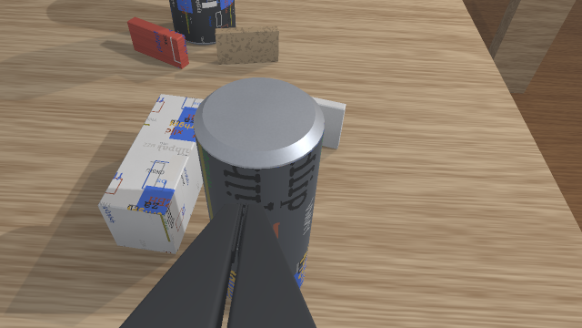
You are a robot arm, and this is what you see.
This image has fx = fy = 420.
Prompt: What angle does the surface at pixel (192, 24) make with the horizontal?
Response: 90°

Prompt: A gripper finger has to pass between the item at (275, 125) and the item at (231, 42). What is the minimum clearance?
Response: 20.4cm

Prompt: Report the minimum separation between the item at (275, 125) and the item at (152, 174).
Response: 3.1cm

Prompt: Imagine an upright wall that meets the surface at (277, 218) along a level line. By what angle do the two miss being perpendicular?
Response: 90°

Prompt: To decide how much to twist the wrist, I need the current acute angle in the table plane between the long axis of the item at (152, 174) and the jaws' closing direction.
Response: 82°

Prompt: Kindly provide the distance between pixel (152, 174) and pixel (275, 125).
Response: 12.7cm

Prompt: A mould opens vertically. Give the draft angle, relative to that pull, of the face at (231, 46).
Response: 0°

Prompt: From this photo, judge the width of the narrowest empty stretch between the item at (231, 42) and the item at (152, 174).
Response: 10.7cm

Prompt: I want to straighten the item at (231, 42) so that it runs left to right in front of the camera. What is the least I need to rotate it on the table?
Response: 9°

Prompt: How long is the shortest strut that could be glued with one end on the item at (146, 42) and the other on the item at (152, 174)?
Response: 9.4cm

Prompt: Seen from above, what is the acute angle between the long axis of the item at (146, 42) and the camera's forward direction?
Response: 63°

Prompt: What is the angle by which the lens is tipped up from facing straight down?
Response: 43°

